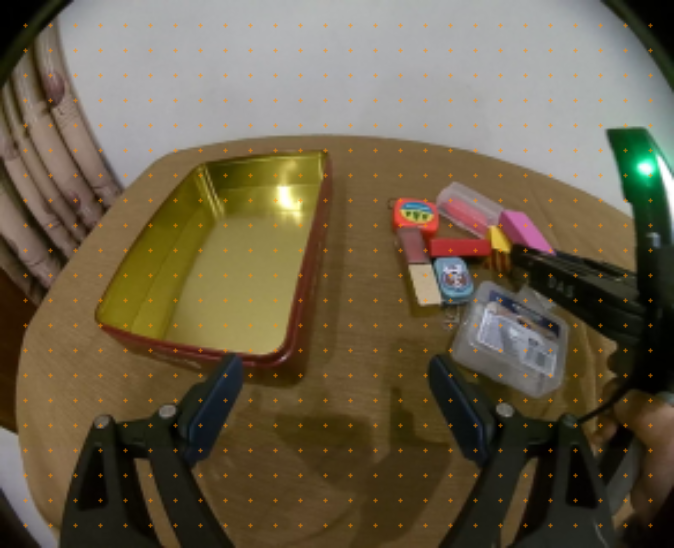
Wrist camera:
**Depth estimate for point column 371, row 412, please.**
170 mm

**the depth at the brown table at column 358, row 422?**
166 mm

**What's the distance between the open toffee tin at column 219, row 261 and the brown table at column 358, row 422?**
194 mm

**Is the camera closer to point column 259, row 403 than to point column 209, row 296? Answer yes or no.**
yes

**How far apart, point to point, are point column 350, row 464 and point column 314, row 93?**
461 mm

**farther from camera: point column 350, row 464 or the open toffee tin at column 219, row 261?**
the open toffee tin at column 219, row 261

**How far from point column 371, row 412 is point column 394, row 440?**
27 mm

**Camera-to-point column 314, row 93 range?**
327 mm

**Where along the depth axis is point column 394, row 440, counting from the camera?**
157 mm

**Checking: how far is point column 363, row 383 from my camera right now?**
184 mm

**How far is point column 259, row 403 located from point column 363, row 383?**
80 mm

